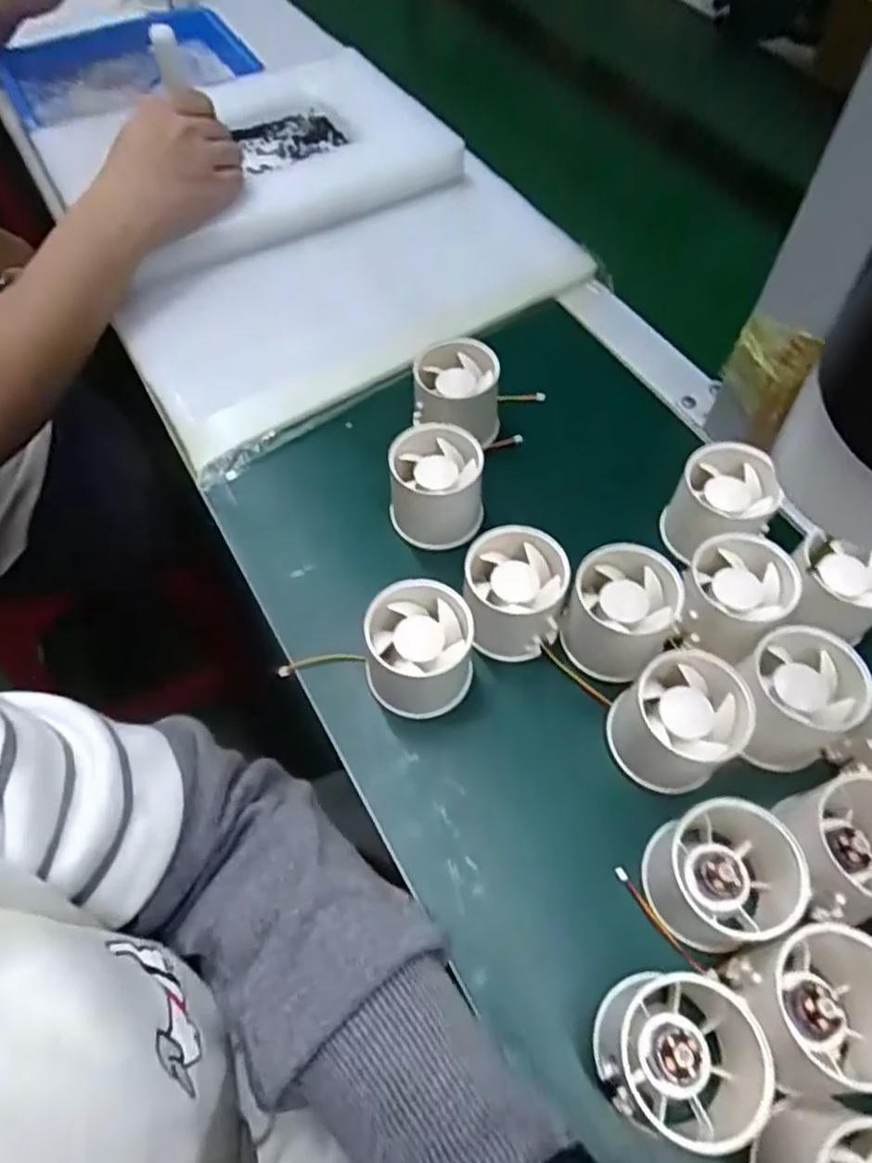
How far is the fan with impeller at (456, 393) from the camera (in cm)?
44.2
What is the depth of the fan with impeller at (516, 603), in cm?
37.1
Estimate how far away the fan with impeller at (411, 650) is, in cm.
35.6
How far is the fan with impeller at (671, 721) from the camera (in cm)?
33.2
